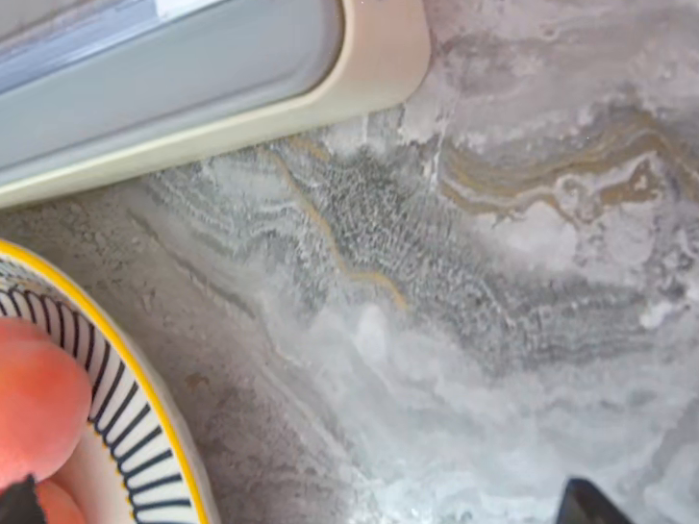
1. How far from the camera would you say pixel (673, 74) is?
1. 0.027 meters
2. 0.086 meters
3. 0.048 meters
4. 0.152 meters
4
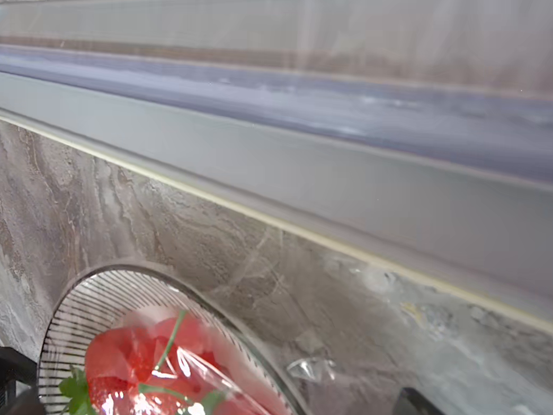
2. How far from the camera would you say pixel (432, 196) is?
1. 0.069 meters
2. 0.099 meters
1
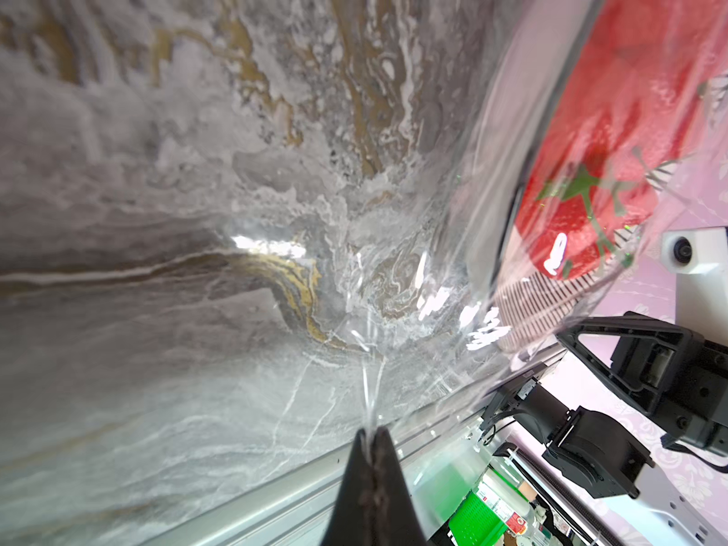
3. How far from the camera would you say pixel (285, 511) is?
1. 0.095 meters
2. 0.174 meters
2
